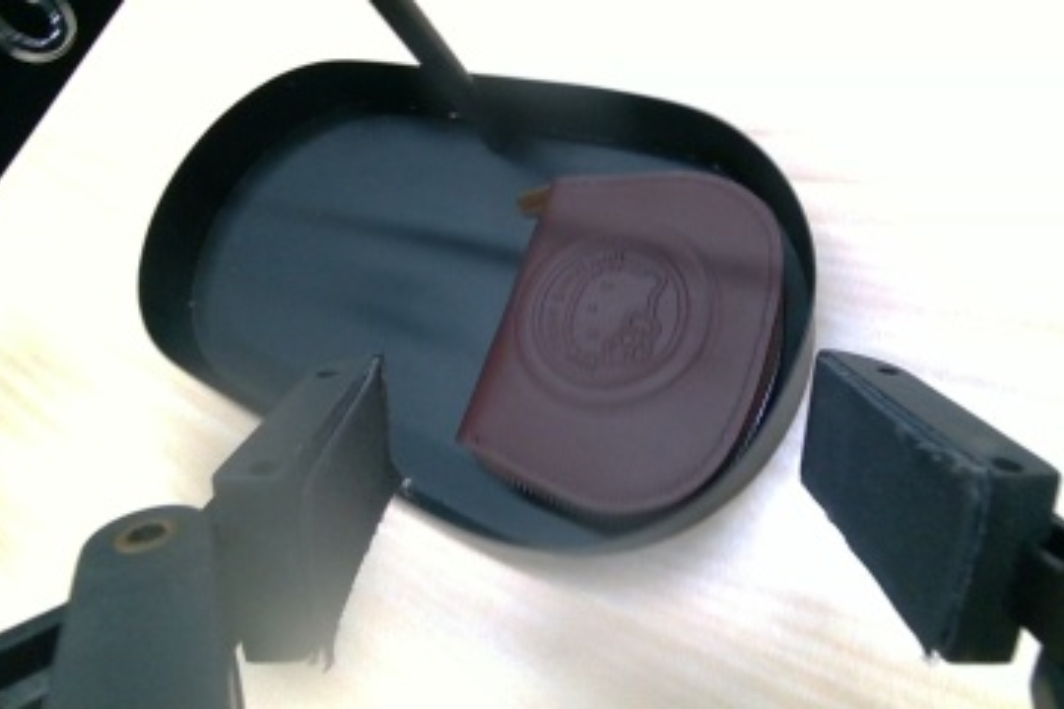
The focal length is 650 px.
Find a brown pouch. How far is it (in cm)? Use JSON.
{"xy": [613, 415], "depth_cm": 18.0}
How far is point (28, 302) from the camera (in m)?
0.373
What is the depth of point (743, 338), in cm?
17.1
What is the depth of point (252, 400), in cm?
27.2
